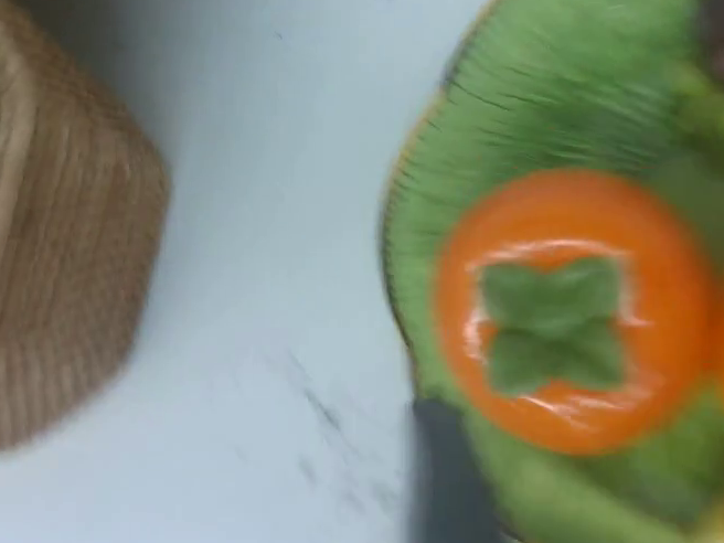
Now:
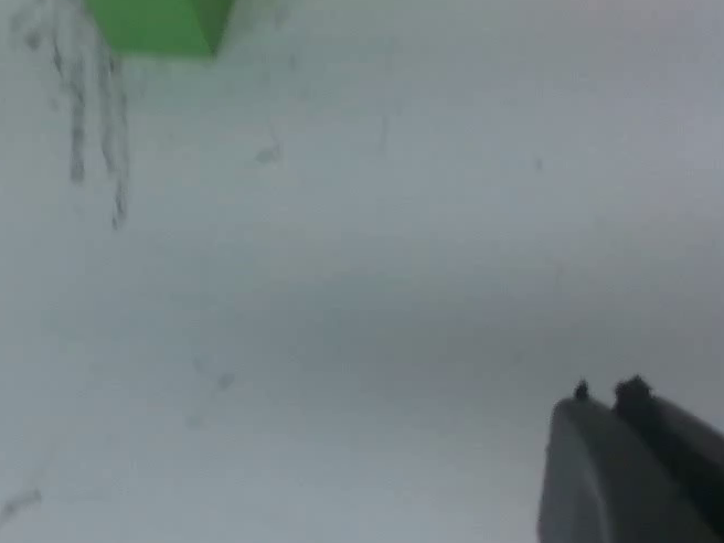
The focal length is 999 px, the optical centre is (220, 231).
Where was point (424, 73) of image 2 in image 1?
out of view
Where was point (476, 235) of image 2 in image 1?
out of view
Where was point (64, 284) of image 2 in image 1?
out of view
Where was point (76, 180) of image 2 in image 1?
out of view
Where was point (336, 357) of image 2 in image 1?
out of view
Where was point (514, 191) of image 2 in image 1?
out of view
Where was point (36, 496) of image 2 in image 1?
out of view
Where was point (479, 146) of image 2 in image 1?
out of view
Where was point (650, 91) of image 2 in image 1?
out of view
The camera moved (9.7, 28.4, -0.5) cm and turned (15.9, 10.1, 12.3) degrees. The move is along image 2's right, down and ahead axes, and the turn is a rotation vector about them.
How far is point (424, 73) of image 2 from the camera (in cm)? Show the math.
Same point in image 1: out of view, so can't triangulate
Depth by eye ≈ 29.1 cm
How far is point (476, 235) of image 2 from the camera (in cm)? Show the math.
Same point in image 1: out of view, so can't triangulate
Depth by eye ≈ 26.3 cm
